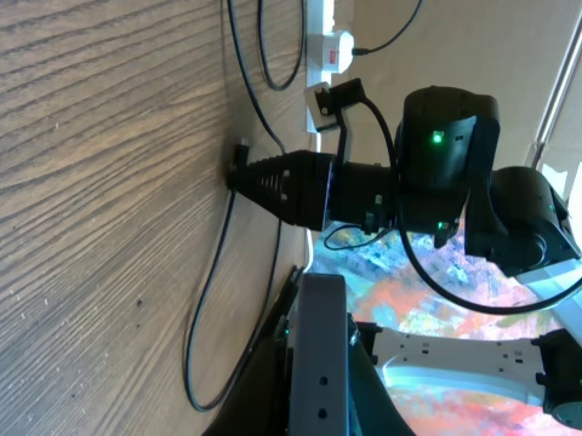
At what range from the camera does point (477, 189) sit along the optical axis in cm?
30.4

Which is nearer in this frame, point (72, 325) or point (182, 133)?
point (72, 325)

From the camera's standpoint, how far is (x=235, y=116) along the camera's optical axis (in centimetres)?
37.4

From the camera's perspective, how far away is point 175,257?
313mm

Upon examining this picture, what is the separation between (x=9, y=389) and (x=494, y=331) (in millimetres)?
1204

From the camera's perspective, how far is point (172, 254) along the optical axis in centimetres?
30.8

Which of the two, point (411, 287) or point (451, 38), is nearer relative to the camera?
point (451, 38)

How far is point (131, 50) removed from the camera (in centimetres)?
22.7

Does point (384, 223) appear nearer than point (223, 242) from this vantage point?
Yes

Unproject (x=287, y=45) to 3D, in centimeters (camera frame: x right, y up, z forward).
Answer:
(-0.4, 20.9, 47.7)

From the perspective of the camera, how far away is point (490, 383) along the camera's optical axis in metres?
0.448

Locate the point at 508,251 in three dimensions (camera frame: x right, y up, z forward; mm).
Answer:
(169, -26, 304)

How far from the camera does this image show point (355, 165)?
0.348 m

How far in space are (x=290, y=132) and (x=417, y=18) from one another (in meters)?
0.464

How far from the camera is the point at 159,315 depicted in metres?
0.304

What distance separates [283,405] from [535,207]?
0.301 meters

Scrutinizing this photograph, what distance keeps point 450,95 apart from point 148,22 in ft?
0.705

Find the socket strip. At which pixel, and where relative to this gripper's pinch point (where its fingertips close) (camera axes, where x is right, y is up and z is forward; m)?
(329, 44), offset (0.051, 0.269, 0.436)
